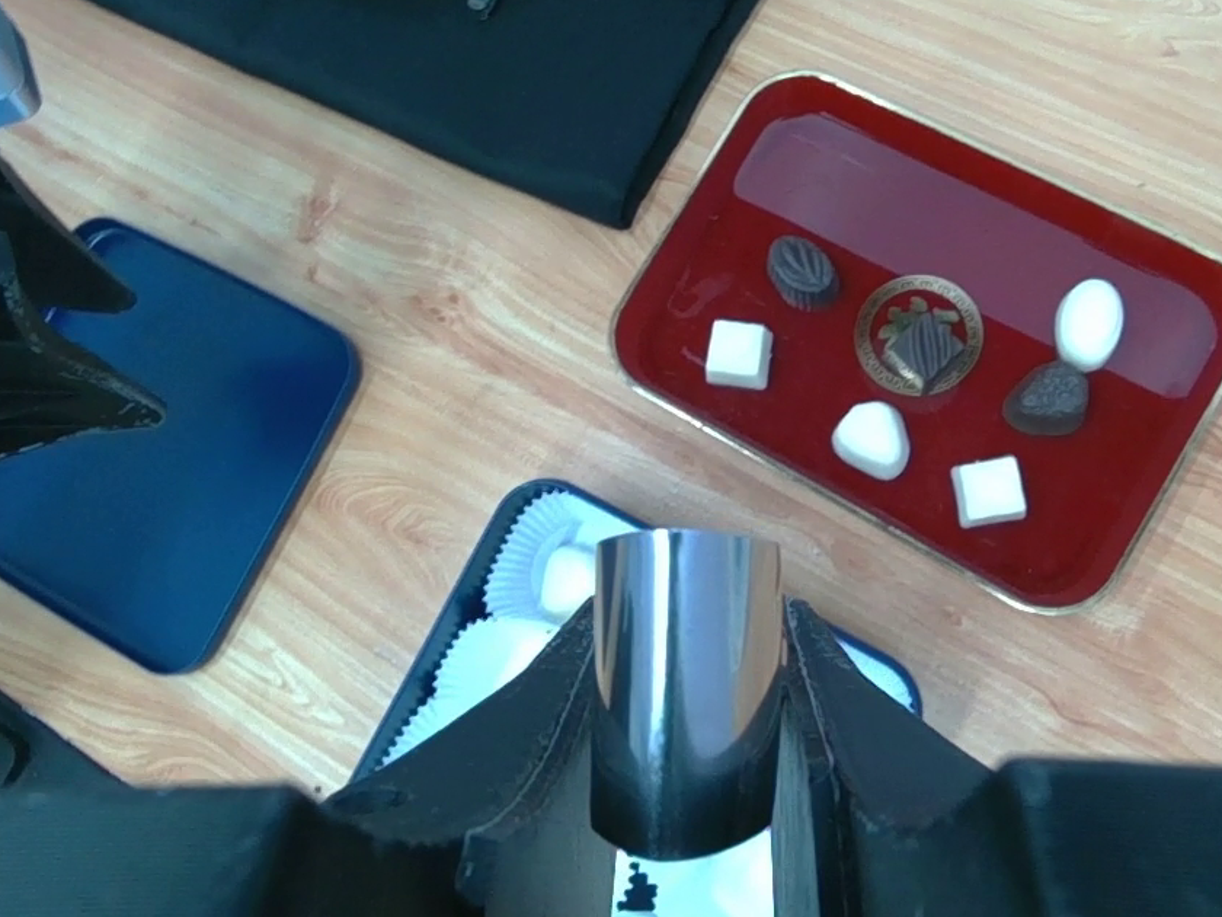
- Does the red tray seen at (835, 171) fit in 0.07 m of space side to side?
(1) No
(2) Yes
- (1)
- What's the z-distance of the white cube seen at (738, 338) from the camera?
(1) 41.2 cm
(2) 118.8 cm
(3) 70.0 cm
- (1)
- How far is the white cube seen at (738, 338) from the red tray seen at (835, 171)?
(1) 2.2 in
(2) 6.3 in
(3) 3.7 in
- (3)
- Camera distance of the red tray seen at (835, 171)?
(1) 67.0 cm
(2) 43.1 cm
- (2)
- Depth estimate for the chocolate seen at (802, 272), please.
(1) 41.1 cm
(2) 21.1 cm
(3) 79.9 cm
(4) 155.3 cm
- (1)
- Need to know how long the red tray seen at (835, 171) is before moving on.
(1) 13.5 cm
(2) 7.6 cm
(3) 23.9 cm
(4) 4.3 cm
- (3)
